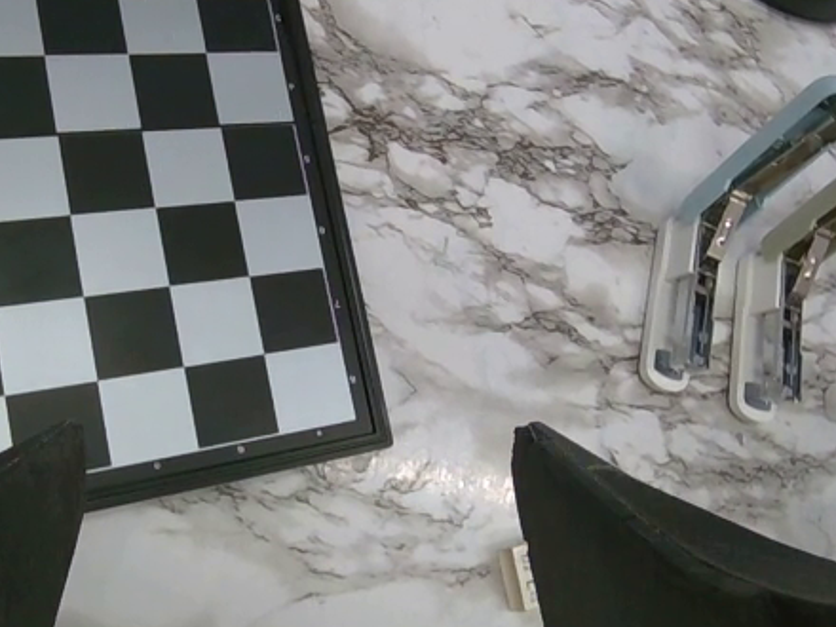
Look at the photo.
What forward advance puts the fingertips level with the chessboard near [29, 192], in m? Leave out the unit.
0.164
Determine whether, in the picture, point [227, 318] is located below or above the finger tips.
Above
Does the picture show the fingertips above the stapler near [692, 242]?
No
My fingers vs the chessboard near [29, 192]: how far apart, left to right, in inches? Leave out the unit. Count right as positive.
-4.7
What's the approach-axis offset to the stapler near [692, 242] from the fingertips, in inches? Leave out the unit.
8.9
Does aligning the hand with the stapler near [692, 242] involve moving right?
Yes
